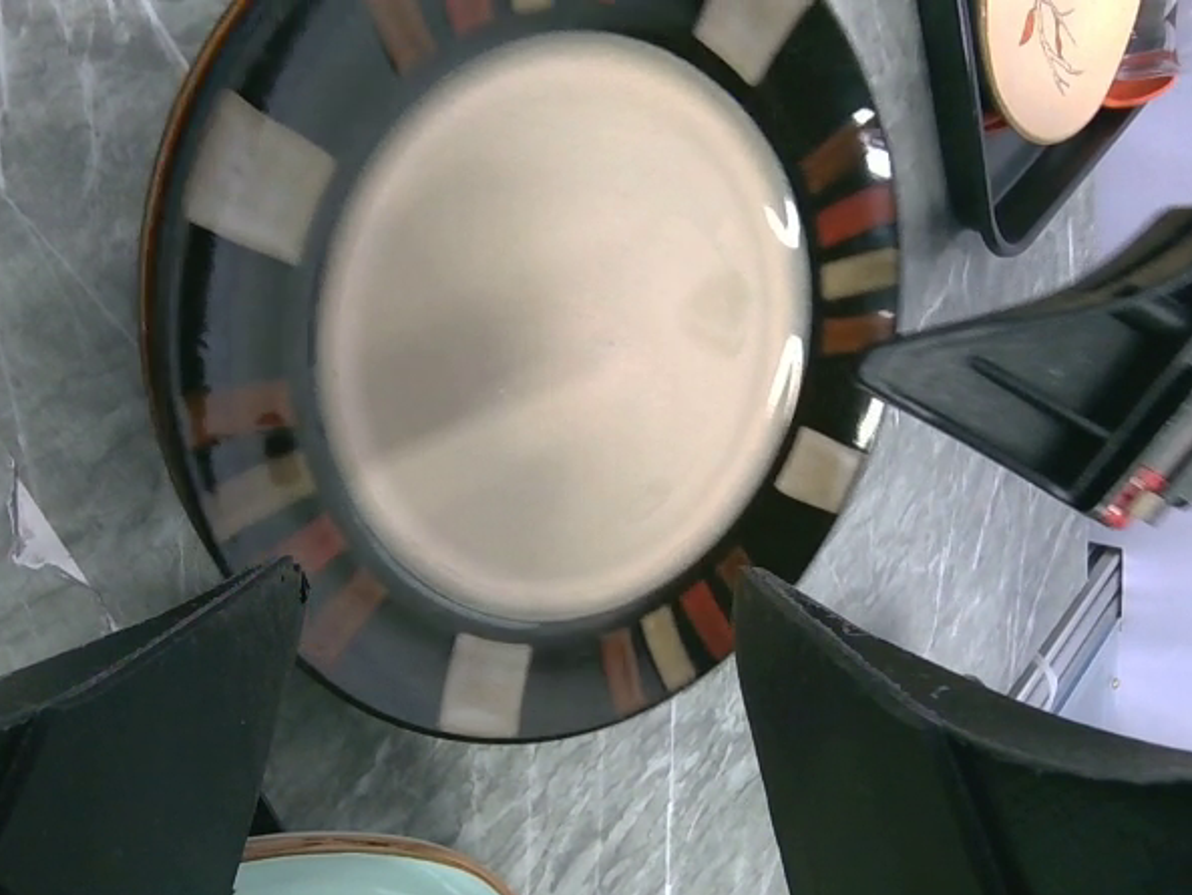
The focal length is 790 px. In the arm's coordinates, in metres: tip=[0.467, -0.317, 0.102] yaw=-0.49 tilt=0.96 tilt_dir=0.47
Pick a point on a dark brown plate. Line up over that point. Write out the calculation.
Dark brown plate: at (334, 71)
Going straight down, the gripper lands at: (364, 526)
Error right in the image ≈ -0.015 m
Error up in the image ≈ 0.100 m
Image right, in the arm's axes = (cos(yaw), sin(yaw)) = (cos(-0.49), sin(-0.49)) = (0.882, -0.471)
Image up, in the arm's axes = (-sin(yaw), cos(yaw)) = (0.471, 0.882)
Move = error right × image right + error up × image up = -0.015 × (0.882, -0.471) + 0.100 × (0.471, 0.882) = (0.034, 0.095) m
New position = tip + move = (0.467, -0.317) + (0.034, 0.095) = (0.501, -0.222) m
Length of the move = √(0.034² + 0.095²) = 0.101 m
Already lined up (within 0.02 m)? 0.101 ≥ 0.02, so no
